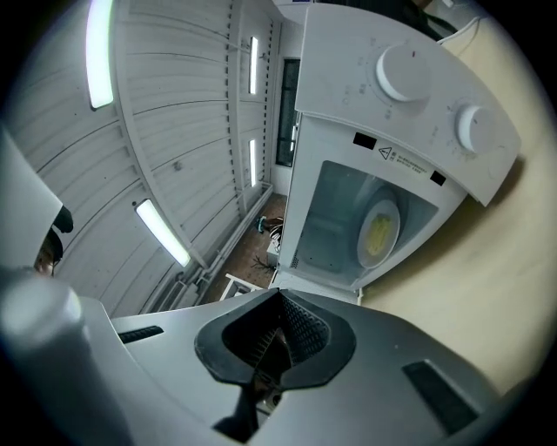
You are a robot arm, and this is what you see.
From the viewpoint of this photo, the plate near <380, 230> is 23.6 centimeters away.
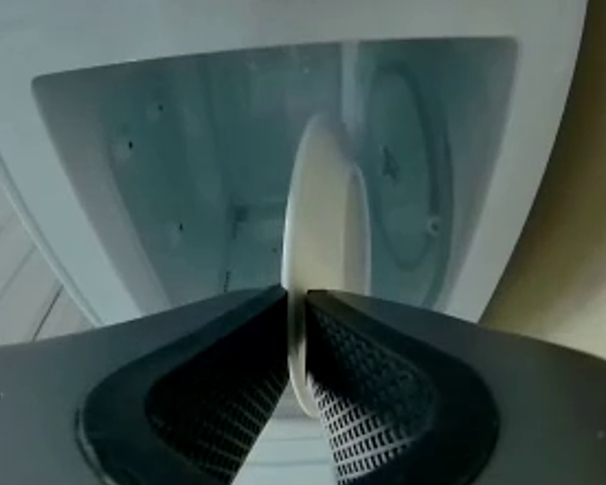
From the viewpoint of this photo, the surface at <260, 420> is 11.3 centimeters away.
